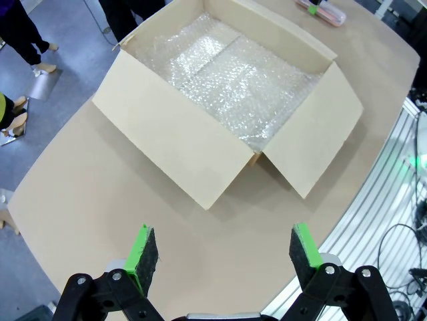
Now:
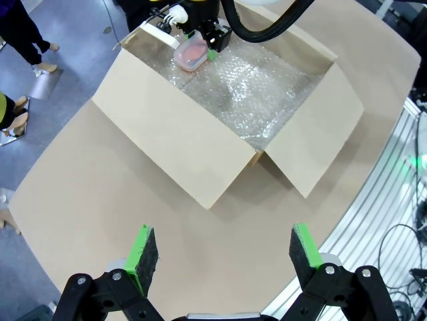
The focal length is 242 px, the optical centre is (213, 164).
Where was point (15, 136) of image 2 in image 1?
[14, 136]
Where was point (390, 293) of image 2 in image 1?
[390, 293]
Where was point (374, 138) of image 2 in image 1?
[373, 138]
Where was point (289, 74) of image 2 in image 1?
[288, 74]
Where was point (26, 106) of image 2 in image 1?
[25, 106]
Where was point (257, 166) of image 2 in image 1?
[255, 166]
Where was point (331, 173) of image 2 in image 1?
[330, 173]
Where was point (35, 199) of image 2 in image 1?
[34, 200]
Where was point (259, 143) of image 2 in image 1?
[257, 143]
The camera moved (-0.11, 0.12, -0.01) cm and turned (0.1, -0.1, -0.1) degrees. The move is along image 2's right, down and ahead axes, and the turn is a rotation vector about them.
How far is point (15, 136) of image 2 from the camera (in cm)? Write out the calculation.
Match in image 1: (14, 136)
Lens distortion: too large to triangulate
Depth ≈ 157.6 cm
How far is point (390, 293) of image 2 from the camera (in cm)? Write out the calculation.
Match in image 1: (390, 293)
Lens distortion: too large to triangulate
Depth ≈ 51.8 cm
